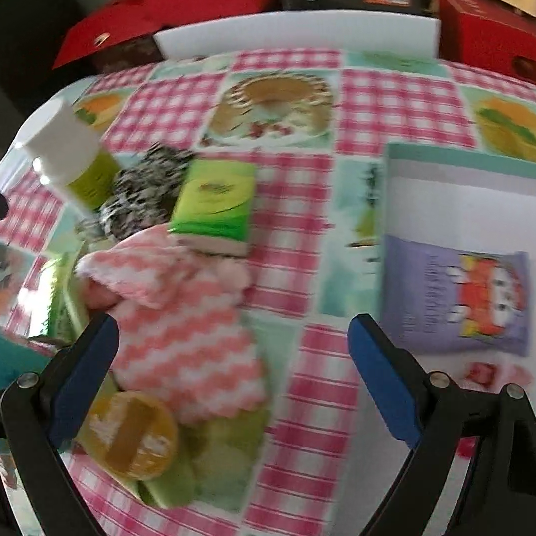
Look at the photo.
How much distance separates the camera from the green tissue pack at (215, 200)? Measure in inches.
7.4

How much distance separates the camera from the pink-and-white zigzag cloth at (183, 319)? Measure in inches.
6.3

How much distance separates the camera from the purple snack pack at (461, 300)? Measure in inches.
4.7

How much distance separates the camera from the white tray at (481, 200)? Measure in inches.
6.2

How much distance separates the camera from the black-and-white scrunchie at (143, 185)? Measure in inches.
8.2

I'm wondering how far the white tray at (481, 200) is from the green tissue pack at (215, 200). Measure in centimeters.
18.4

